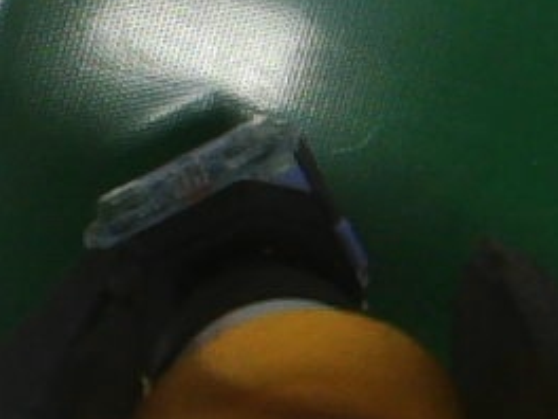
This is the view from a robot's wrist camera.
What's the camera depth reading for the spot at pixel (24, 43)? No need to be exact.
18 cm
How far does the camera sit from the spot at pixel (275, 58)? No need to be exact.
19 cm
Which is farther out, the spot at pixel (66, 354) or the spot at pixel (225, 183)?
The spot at pixel (225, 183)
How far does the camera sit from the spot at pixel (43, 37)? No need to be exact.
18 cm
